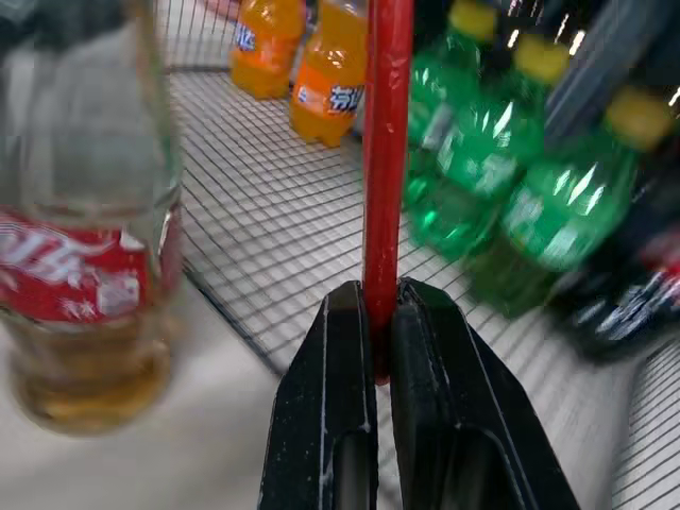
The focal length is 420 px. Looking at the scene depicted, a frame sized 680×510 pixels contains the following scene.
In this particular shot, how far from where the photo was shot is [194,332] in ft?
0.702

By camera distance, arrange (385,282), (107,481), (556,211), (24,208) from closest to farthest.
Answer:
1. (385,282)
2. (24,208)
3. (107,481)
4. (556,211)

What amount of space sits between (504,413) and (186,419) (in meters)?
0.160

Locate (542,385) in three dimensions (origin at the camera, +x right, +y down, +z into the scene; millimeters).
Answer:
(136, 85, 271)

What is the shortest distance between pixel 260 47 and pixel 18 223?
34.8 centimetres

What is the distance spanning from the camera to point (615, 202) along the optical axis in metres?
0.241

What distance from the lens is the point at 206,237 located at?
0.866 feet

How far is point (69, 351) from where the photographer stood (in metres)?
0.132

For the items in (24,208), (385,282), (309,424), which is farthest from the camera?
(24,208)

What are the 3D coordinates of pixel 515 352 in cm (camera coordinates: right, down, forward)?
(12.6, 6.7, 28.7)

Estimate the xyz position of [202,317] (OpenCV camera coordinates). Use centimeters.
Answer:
(-6.9, 3.3, 22.2)

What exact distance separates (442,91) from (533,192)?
3.75 inches

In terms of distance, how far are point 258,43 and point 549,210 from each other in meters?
0.301

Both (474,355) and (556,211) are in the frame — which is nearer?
(474,355)

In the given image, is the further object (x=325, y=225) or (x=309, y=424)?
(x=325, y=225)

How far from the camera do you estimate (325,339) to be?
0.072 metres

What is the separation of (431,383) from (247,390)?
155 millimetres

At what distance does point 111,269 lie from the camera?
0.115 metres

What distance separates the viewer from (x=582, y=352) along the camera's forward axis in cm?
30.6

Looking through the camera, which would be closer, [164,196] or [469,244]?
[164,196]

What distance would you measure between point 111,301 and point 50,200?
0.034 metres

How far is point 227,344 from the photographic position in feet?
0.707

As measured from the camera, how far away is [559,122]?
10.64 inches
